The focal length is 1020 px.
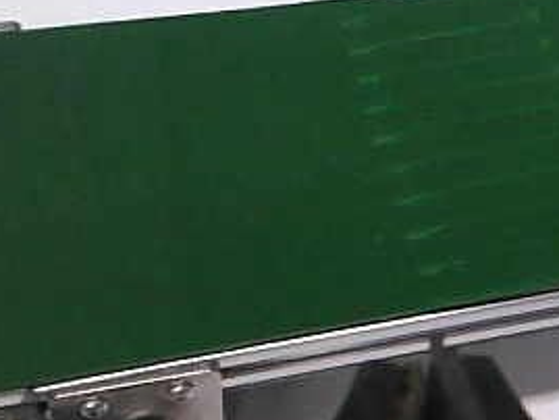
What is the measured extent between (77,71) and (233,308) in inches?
4.65

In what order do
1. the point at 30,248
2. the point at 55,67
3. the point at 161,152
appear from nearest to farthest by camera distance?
1. the point at 30,248
2. the point at 161,152
3. the point at 55,67

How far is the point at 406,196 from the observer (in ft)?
1.134

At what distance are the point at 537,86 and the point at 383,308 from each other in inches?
4.55

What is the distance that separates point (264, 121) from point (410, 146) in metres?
0.053

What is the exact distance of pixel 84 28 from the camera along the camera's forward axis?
397 mm

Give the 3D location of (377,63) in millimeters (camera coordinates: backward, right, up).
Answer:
(-384, 37, 56)

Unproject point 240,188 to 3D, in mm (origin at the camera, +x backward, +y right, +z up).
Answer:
(-350, -13, 7)

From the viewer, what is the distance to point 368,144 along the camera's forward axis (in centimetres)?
36.0

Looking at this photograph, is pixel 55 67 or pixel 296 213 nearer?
pixel 296 213

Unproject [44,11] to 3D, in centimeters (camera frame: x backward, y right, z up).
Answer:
(-50.2, -10.9, 9.4)

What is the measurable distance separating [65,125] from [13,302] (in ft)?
0.237

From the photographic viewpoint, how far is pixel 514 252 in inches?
12.99

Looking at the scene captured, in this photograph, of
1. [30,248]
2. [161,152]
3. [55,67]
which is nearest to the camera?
[30,248]

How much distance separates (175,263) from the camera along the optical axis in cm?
33.2

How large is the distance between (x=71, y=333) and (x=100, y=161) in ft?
0.221

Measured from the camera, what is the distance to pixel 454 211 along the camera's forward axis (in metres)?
0.341

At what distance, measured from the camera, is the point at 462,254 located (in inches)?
13.00

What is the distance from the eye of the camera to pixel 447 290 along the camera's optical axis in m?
0.322

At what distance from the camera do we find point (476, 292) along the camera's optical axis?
0.322m

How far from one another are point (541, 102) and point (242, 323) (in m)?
0.141

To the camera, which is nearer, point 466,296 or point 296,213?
point 466,296

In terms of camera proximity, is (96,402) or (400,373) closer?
(400,373)
